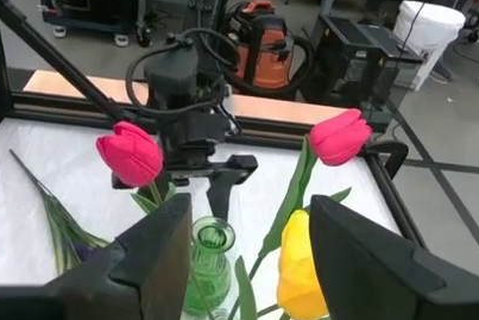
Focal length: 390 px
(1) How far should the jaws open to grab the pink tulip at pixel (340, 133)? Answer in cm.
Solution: 4.5
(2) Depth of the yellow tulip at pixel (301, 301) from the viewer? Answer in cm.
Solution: 19.1
